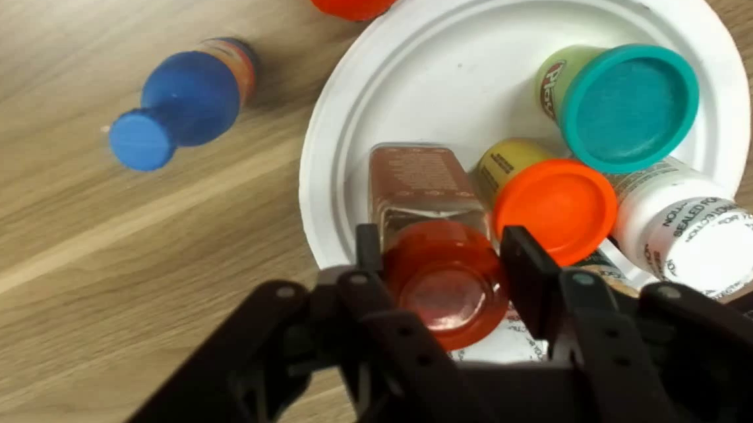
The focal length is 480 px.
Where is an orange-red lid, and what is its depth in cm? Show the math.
Pixel: (444, 277)
Endpoints: (401, 231), (497, 324)
Span in the image = √((497 - 401)² + (324 - 231)²) = 134 px
Physical span ≈ 4.3 cm
Depth = focal length · physical span / span in the image = 480 · 4.3 / 134 = 15.4 cm
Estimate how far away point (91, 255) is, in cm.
27.0
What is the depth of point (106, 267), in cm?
27.3
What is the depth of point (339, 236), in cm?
25.2
